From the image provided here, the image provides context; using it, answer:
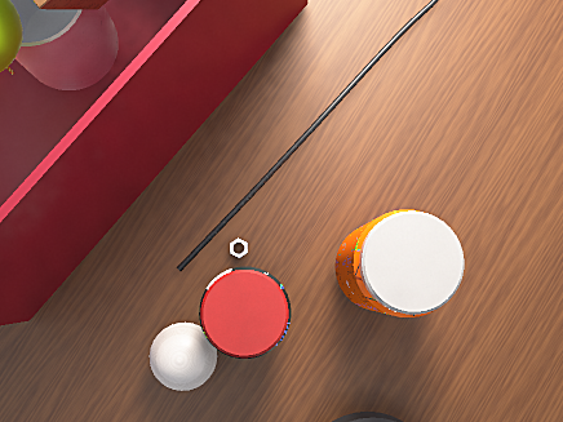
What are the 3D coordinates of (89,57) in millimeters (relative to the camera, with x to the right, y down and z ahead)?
(-167, -133, 555)

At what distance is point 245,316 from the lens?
465 millimetres

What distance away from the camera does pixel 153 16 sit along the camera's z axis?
61.4 cm

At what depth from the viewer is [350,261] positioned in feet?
1.61

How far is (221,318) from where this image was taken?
464 millimetres

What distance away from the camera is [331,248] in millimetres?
598

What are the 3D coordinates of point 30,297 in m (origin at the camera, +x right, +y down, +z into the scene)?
(-0.211, 0.073, 0.530)

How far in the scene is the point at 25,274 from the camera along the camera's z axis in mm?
476

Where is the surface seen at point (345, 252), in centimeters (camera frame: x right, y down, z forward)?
(5.4, 3.5, 53.2)

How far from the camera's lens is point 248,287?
467 mm

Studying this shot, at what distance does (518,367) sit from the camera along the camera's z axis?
59.1cm

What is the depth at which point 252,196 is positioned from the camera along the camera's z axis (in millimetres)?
598
